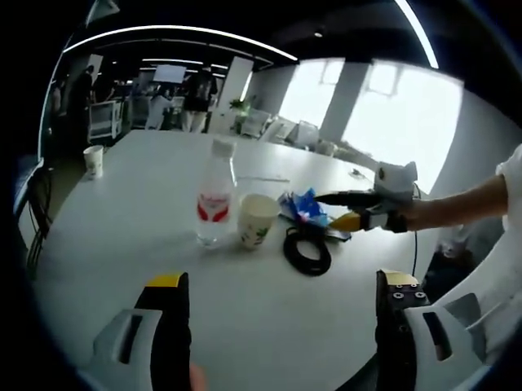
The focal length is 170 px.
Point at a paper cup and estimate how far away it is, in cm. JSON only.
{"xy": [259, 209], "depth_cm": 32.2}
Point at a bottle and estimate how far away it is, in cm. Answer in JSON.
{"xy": [216, 195], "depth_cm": 21.9}
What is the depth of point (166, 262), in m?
0.214
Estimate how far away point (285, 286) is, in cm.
25.6
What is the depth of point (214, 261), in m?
0.255
